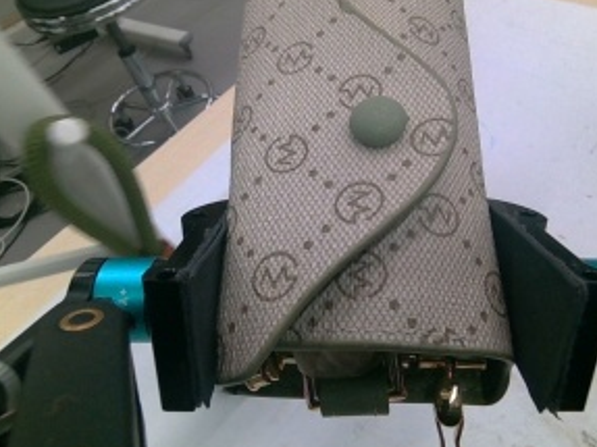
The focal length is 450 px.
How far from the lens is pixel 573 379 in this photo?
0.233 feet

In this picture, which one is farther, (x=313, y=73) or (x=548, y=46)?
(x=548, y=46)

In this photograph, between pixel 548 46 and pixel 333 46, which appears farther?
pixel 548 46

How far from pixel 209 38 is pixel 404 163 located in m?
1.779

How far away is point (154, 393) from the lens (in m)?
0.293

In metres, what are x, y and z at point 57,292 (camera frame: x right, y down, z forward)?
(-0.197, 0.056, 0.376)

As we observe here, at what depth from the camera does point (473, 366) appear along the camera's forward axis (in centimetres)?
8.1

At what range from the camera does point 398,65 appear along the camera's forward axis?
0.087 m

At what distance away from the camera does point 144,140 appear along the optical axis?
1371 mm

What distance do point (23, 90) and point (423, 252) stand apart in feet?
0.403

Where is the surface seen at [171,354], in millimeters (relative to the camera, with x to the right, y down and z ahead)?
(-20, 21, 74)

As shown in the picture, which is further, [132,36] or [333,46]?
[132,36]

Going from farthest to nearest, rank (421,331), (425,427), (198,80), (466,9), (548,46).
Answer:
(198,80) → (466,9) → (548,46) → (425,427) → (421,331)

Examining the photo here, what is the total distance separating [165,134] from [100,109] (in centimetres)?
38.4

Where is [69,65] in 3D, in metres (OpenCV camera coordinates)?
(-0.885, -0.613, 1.790)

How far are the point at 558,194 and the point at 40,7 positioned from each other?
3.489ft

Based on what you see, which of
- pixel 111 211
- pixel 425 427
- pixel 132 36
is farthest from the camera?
pixel 132 36

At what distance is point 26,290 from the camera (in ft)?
1.277

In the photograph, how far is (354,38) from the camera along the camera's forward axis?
9.0 cm

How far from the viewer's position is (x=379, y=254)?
2.98 inches

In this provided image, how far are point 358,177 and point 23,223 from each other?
4.967 feet

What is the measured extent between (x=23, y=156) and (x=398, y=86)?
11.0 centimetres

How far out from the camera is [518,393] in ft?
0.812
